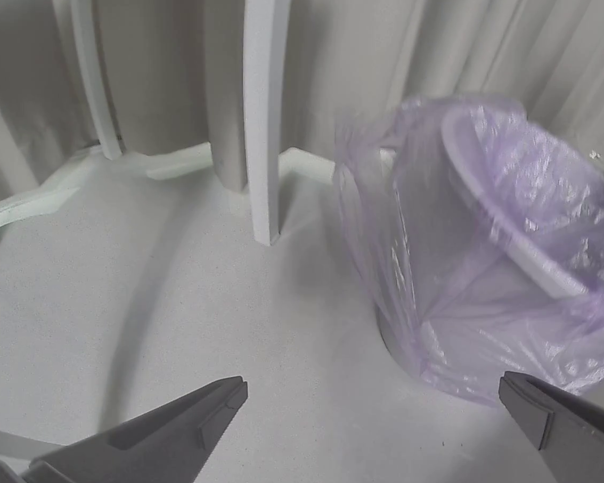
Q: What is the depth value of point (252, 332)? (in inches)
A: Depth: 12.3 inches.
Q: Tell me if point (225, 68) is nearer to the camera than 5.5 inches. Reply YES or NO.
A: NO
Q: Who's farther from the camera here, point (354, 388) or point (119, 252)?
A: Point (119, 252).
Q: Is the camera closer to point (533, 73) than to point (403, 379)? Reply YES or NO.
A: NO
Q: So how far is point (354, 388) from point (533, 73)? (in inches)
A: Roughly 32.8 inches.
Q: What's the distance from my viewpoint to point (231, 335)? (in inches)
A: Somewhere near 12.2 inches.
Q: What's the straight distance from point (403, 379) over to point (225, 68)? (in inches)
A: I'd say 16.3 inches.
